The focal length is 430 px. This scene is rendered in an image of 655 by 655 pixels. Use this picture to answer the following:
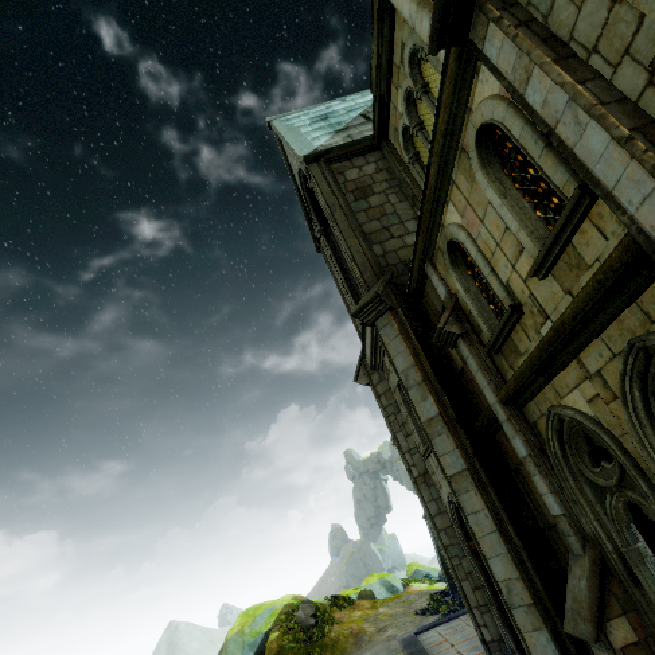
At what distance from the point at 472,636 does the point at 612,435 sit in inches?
492

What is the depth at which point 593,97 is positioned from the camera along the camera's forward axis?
12.5 feet

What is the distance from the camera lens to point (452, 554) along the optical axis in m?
11.1

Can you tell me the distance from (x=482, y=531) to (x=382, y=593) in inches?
1107

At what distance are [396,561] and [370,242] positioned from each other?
7966 cm

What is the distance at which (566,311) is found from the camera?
5062mm

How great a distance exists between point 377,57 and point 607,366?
9.72 meters

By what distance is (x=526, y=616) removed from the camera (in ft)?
23.9

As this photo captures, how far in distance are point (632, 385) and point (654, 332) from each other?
31.4 inches

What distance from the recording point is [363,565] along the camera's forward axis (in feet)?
236

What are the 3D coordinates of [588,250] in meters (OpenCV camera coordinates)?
(2.88, -0.83, 4.80)

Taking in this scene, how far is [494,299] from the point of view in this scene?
7474 millimetres

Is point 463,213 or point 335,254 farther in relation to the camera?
point 335,254

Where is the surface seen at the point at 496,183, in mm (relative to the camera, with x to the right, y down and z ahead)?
(2349, -1975, 6075)

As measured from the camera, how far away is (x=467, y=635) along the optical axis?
46.8ft

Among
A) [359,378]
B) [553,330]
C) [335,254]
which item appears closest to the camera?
[553,330]

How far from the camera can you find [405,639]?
16820 mm

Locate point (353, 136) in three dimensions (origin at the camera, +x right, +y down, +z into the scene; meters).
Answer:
(0.84, -6.26, 14.54)

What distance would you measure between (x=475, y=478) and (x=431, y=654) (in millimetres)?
9668

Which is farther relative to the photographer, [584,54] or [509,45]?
[509,45]

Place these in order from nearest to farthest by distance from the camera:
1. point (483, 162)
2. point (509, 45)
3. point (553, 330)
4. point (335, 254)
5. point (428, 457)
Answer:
point (509, 45), point (553, 330), point (483, 162), point (428, 457), point (335, 254)

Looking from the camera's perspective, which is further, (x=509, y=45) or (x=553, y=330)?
(x=553, y=330)

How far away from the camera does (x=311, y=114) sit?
669 inches
